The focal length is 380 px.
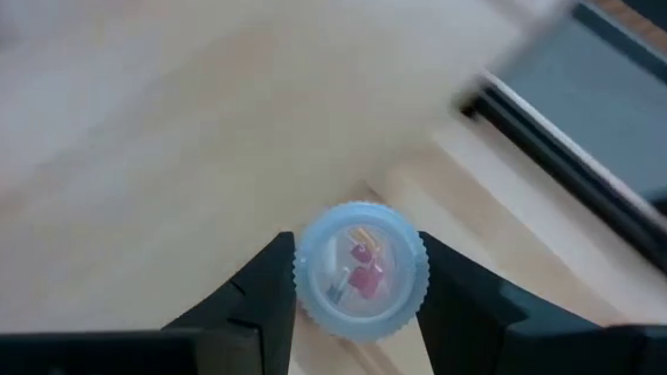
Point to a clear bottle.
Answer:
(362,268)

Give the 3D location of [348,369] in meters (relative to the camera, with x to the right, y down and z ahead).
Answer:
(0.011, 0.143, 0.299)

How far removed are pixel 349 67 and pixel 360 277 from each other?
5.96 inches

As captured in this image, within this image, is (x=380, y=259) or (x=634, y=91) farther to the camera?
(x=634, y=91)

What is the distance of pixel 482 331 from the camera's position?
66 mm

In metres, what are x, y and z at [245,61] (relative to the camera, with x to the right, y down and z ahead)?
(-0.049, -0.069, 0.211)

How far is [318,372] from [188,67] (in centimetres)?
23.8

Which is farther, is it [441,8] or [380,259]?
[441,8]

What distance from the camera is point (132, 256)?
0.594 ft

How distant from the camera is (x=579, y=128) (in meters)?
0.351

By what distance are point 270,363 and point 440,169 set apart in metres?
0.300

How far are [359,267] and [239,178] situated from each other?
121 mm

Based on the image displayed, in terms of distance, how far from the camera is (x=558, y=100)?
1.182 feet

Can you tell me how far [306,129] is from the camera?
200mm

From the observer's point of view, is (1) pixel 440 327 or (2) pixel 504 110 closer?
(1) pixel 440 327

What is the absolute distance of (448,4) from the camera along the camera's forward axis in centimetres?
22.3

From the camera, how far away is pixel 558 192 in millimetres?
340

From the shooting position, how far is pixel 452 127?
358 millimetres
